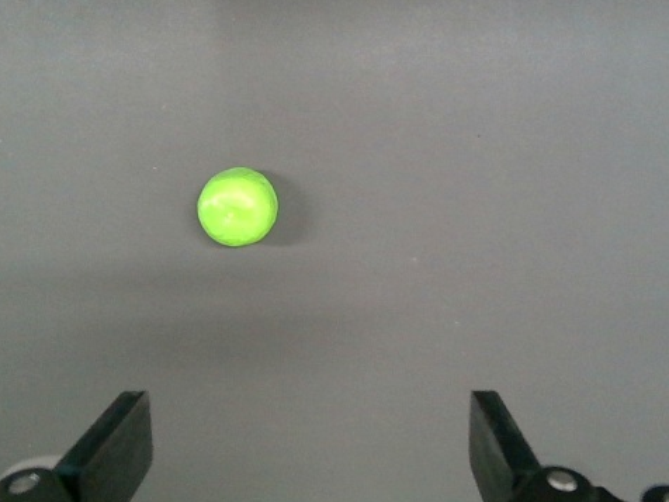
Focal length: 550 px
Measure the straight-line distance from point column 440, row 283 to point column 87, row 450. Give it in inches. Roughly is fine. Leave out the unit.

20

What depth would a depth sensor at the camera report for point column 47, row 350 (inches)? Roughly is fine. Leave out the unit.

25

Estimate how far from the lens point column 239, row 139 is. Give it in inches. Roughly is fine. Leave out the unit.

22

